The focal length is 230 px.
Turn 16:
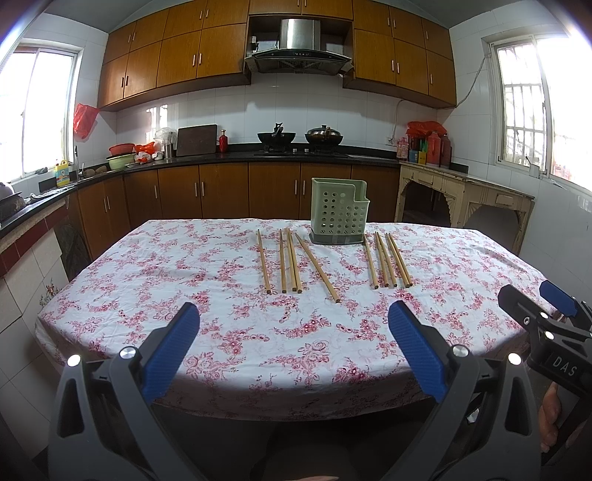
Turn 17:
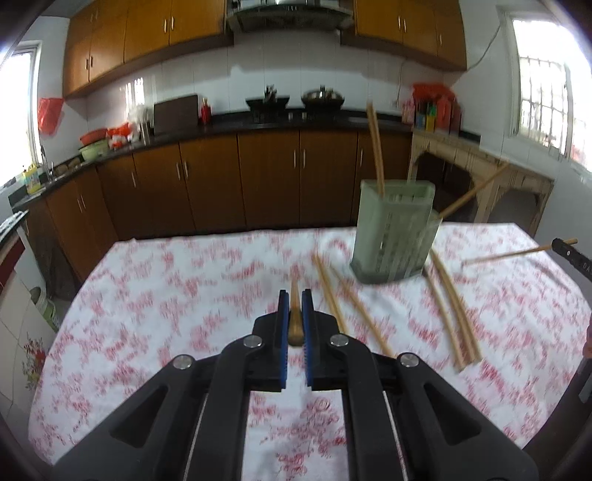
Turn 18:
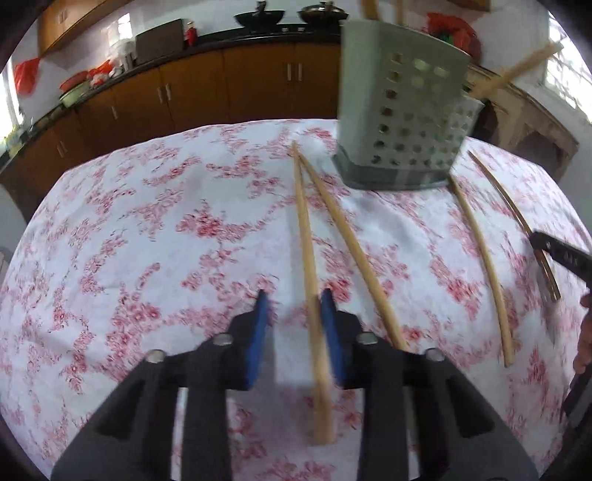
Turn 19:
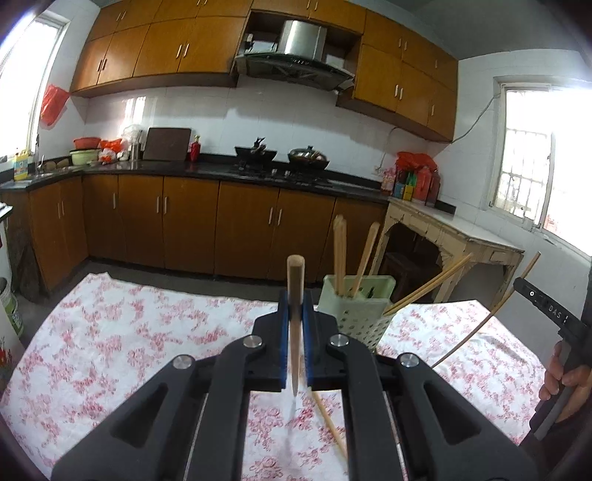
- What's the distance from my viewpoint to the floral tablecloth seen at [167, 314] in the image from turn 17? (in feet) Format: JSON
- {"value_ft": 0.9}
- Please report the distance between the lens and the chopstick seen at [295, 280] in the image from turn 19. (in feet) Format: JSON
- {"value_ft": 0.3}
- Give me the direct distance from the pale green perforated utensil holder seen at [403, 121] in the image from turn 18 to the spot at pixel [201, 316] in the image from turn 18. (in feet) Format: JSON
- {"value_ft": 0.6}
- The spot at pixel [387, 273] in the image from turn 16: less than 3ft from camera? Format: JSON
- {"value": true}
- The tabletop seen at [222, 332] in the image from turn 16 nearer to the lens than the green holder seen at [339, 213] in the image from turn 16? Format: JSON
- {"value": true}
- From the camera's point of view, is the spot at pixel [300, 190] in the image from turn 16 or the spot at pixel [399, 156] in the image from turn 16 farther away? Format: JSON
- {"value": "spot at pixel [399, 156] in the image from turn 16"}
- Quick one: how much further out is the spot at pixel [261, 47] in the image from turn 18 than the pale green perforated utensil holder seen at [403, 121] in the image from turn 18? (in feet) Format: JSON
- {"value_ft": 2.3}
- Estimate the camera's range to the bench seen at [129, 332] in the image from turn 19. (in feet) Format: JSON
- {"value_ft": 1.0}
